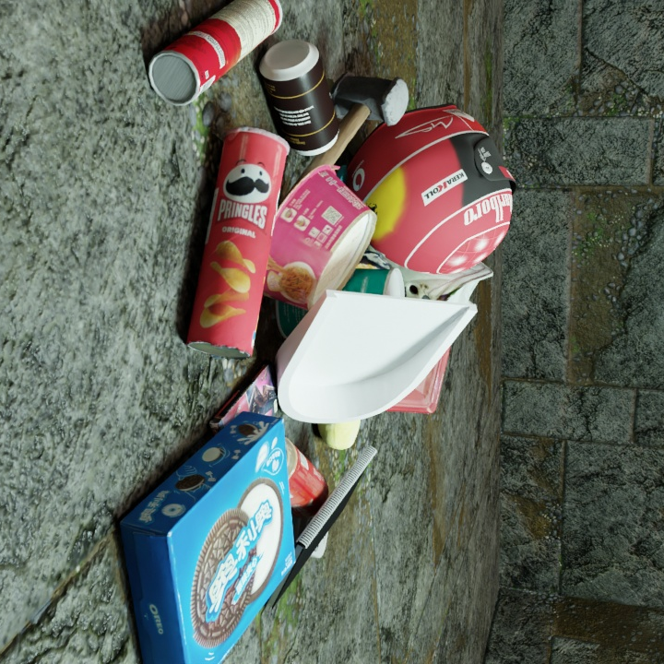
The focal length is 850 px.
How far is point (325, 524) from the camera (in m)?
1.122
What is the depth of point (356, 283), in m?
1.050
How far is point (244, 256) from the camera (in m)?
0.841
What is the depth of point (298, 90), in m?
0.985
